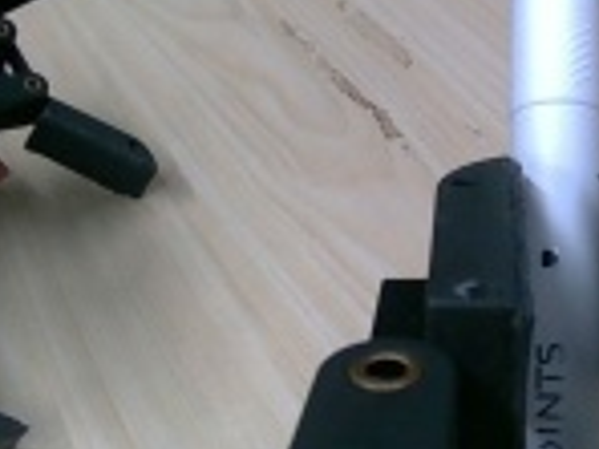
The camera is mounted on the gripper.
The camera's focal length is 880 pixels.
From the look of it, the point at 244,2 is 38.8 cm from the camera.
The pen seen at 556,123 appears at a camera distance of 10.3 cm.
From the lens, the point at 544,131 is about 10.3 cm away.
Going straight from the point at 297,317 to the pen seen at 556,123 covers 18.0 cm.
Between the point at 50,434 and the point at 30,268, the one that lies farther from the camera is the point at 30,268.
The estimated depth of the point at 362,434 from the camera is 6.4 cm.
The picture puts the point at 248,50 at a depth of 36.5 cm.
